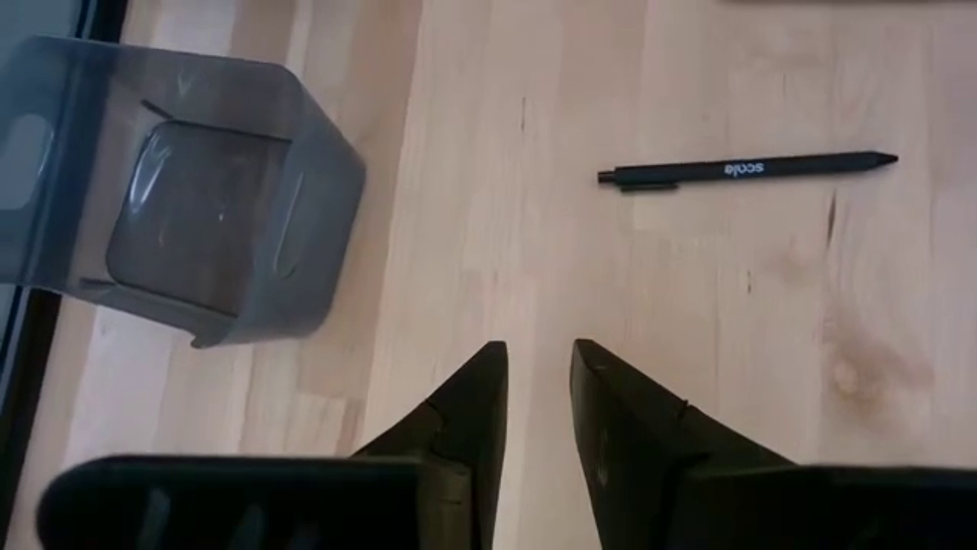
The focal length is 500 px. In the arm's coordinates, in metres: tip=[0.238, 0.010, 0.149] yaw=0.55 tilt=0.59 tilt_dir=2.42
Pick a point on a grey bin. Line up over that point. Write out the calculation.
Grey bin: at (180, 167)
Where the gripper would land: (573, 379)
Offset right in the image: about -0.264 m
Offset up in the image: about 0.145 m
Image right, in the arm's axes = (cos(yaw), sin(yaw)) = (cos(0.55), sin(0.55)) = (0.853, 0.523)
Image up, in the arm's axes = (-sin(yaw), cos(yaw)) = (-0.523, 0.853)
Move = offset right * image right + offset up * image up = -0.264 * (0.853, 0.523) + 0.145 * (-0.523, 0.853) = (-0.301, -0.014) m
New position = tip + move = (0.238, 0.010) + (-0.301, -0.014) = (-0.063, -0.004) m
Distance to move = sqrt((-0.301)^2 + (-0.014)^2) = 0.301 m
Already lined up (within 0.02 m)? 0.301 >= 0.02, so no
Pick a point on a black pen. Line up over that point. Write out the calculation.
Black pen: at (635, 177)
Where the gripper would land: (573, 379)
Offset right in the image: about 0.038 m
Offset up in the image: about 0.107 m
Image right, in the arm's axes = (cos(yaw), sin(yaw)) = (cos(0.55), sin(0.55)) = (0.853, 0.523)
Image up, in the arm's axes = (-sin(yaw), cos(yaw)) = (-0.523, 0.853)
Move = offset right * image right + offset up * image up = 0.038 * (0.853, 0.523) + 0.107 * (-0.523, 0.853) = (-0.024, 0.111) m
New position = tip + move = (0.238, 0.010) + (-0.024, 0.111) = (0.214, 0.121) m
Distance to move = sqrt((-0.024)^2 + 0.111^2) = 0.114 m
Already lined up (within 0.02 m)? 0.114 >= 0.02, so no
